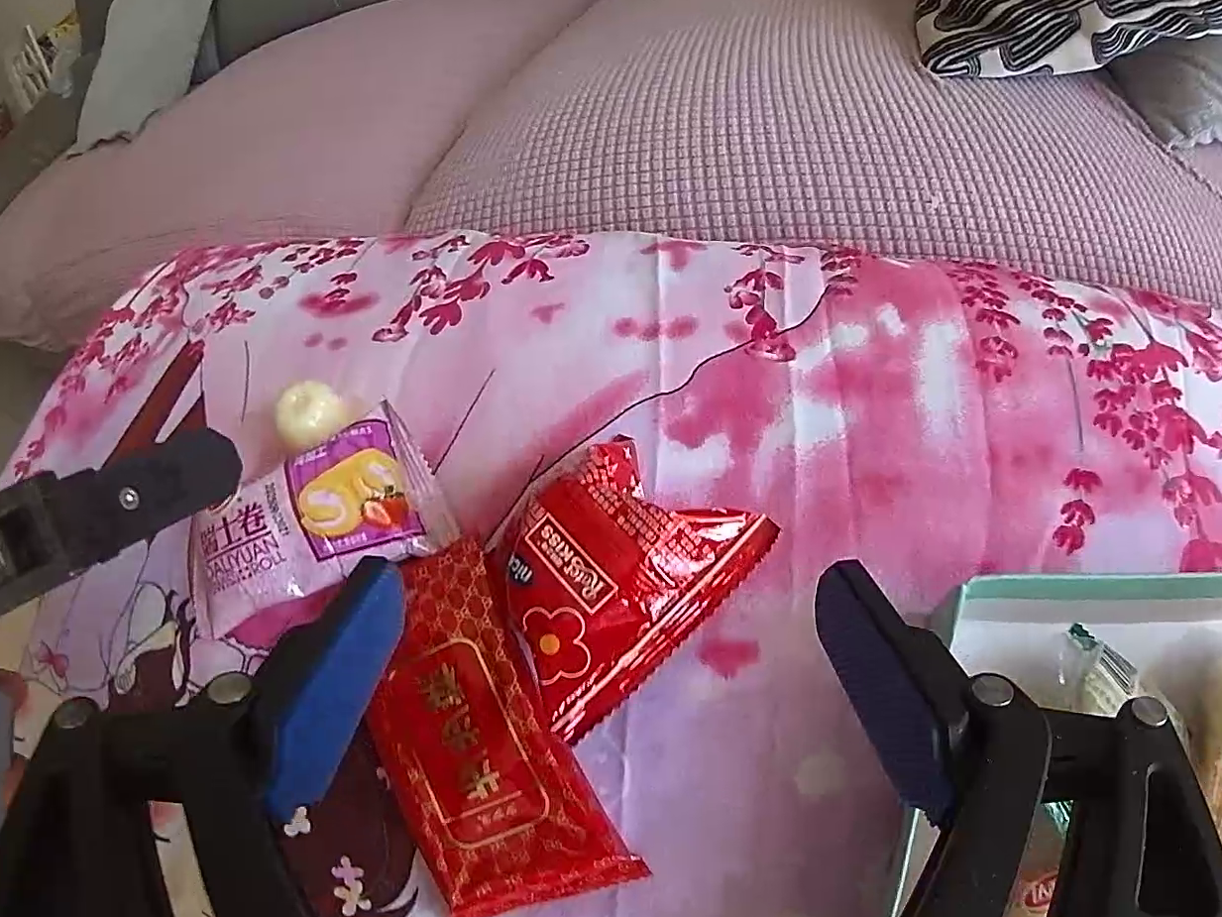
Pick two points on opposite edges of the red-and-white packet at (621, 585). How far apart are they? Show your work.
Actual span ≈ 5.3 cm
Edges: (534, 497), (680, 644)
Span in pixels = √((680 − 534)² + (644 − 497)²) = 207 px
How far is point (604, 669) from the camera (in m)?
0.137
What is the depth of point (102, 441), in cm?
25.5
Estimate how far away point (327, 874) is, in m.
0.135
